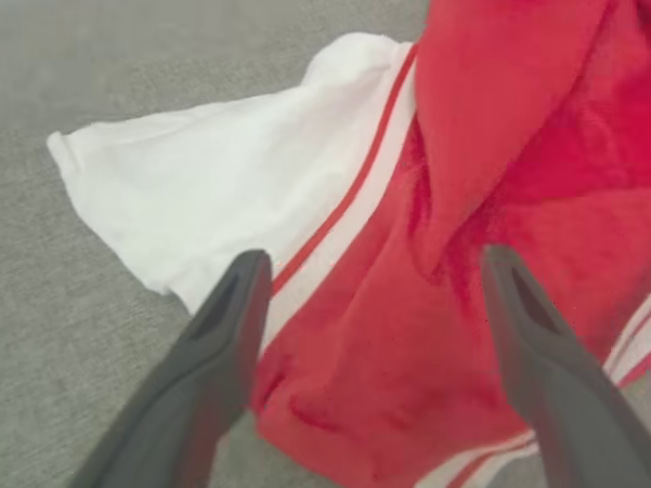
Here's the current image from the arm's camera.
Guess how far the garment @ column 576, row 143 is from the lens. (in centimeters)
Seen from the camera, the garment @ column 576, row 143 lies at a depth of 20.3 centimeters.
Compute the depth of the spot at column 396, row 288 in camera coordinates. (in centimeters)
From the viewpoint of this photo, the spot at column 396, row 288 is 15.4 centimeters away.
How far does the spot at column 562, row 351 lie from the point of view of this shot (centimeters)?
From the viewpoint of this photo, the spot at column 562, row 351 is 7.3 centimeters away.
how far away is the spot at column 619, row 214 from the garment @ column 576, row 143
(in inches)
The distance separating the garment @ column 576, row 143 and the spot at column 619, row 214 is roughly 1.8 inches.
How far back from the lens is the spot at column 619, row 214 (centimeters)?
From the viewpoint of this photo, the spot at column 619, row 214 is 17.0 centimeters away.
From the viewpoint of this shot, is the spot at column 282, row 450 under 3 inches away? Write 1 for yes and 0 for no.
0
